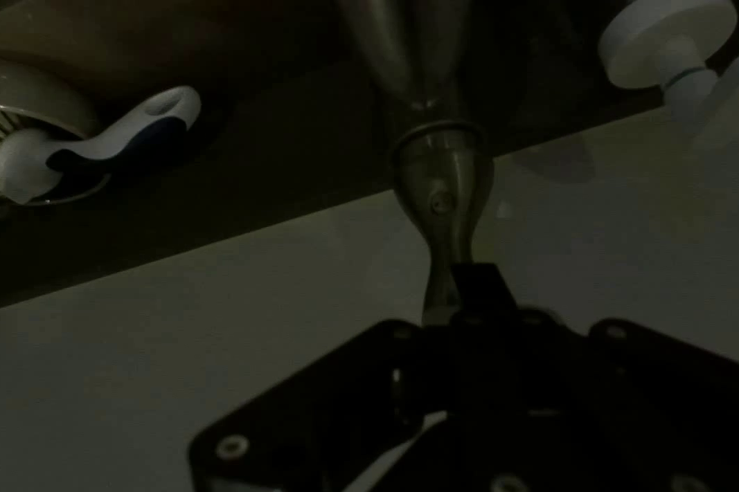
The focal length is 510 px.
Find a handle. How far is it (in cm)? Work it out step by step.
Position in the image: (153, 126)
Edge pixels: (52, 169), (200, 105)
Size in pixels = √((200 − 52)² + (169 − 105)²) = 161 px
Physical size ≈ 10.8 cm
Distance from the camera = focal length × physical size / size in pixels = 510 × 10.8 / 161 = 34.2 cm
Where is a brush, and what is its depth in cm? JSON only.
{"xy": [12, 161], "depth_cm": 32.6}
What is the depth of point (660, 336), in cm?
12.0
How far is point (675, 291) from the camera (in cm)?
30.1
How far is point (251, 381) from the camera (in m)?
0.361
